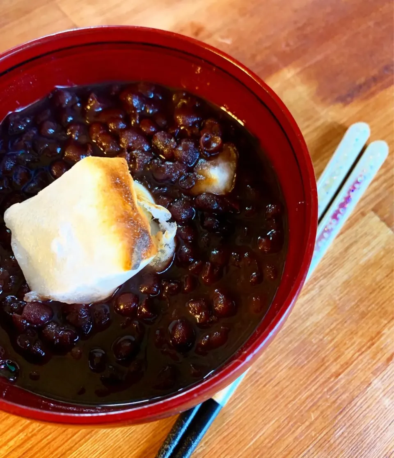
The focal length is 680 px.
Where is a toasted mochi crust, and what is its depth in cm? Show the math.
Position in the image: (82, 233)
Edges: (26, 297), (140, 185)
Apparent size = sqrt((140 - 26)**2 + (297 - 185)**2) = 160 px
Actual size ~ 5.0 cm
Depth = focal length * actual size / apparent size = 680 * 5.0 / 160 = 21.2 cm
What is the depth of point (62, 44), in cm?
24.0
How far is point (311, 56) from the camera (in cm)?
29.4
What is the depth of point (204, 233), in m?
0.239
